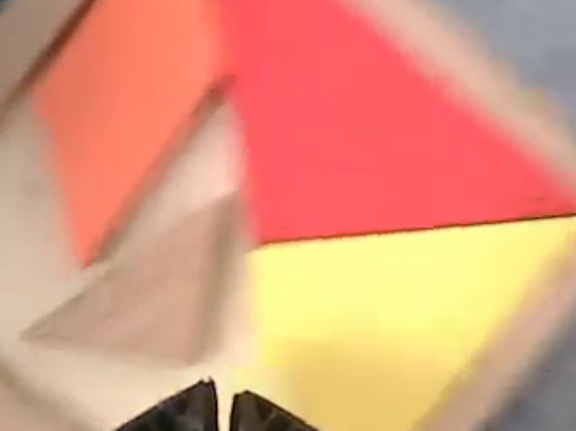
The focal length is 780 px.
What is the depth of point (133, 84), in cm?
14.7
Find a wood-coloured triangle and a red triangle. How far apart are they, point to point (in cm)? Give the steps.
Wood-coloured triangle: at (154, 294), depth ≈ 15.7 cm
Red triangle: at (373, 112), depth ≈ 15.1 cm
Gap in the image plane ≈ 5.6 cm
Depth gap = 15.7 - 15.1 = 0.6 cm
Straight-line distance = √(gap in the image plane² + depth gap²) = √(5.6² + 0.6²) = 5.6 cm
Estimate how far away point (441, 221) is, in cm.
15.4
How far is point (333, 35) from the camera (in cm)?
14.9
